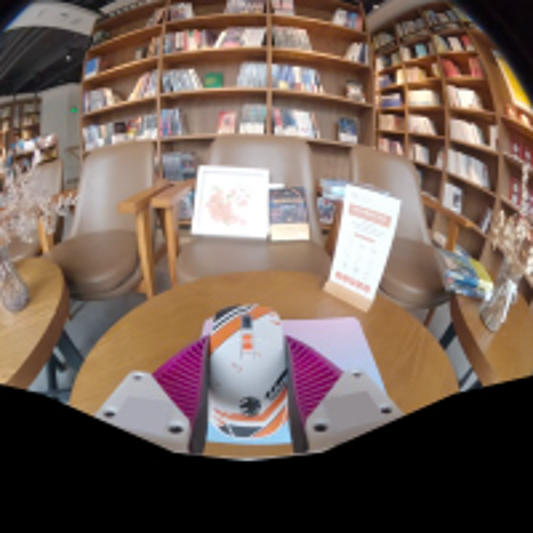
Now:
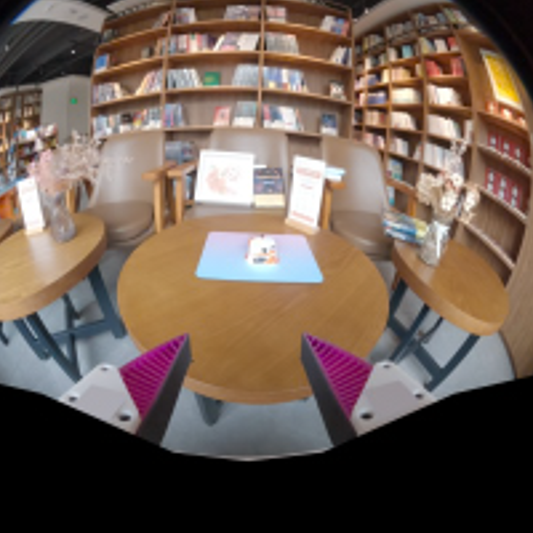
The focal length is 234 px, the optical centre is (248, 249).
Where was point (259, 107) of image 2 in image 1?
[269, 111]
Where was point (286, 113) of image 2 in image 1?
[300, 117]
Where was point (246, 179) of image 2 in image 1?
[259, 204]
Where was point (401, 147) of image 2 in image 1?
[420, 154]
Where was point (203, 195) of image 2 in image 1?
[204, 226]
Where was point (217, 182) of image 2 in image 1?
[221, 208]
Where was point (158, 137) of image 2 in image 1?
[146, 151]
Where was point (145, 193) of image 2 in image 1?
[132, 221]
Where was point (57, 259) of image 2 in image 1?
[8, 344]
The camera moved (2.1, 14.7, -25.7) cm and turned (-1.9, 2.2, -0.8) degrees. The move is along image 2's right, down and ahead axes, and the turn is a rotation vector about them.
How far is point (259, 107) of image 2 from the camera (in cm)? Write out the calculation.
In image 1: (269, 111)
Lens distortion: too large to triangulate
Estimated depth ≈ 176.1 cm
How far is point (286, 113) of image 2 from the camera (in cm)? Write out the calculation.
In image 1: (300, 117)
Lens distortion: too large to triangulate
Estimated depth ≈ 179.6 cm
